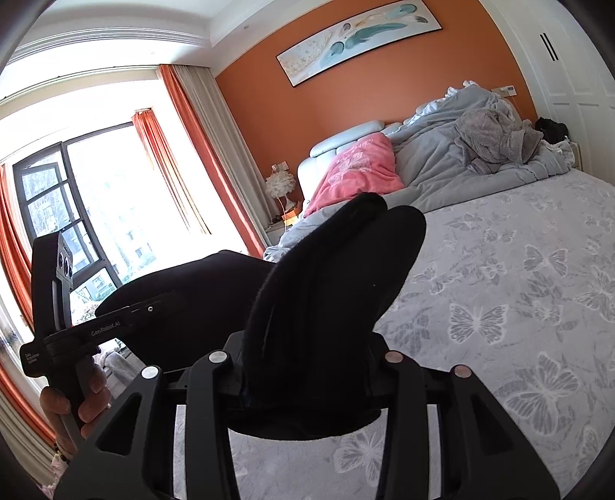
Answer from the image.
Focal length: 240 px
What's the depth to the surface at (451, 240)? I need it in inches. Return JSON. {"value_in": 24}
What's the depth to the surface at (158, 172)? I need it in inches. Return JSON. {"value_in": 77}
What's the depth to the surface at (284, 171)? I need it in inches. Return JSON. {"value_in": 81}
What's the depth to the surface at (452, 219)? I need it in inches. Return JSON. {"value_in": 29}
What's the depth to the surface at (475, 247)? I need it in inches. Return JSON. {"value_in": 21}
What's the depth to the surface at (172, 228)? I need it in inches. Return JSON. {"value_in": 84}
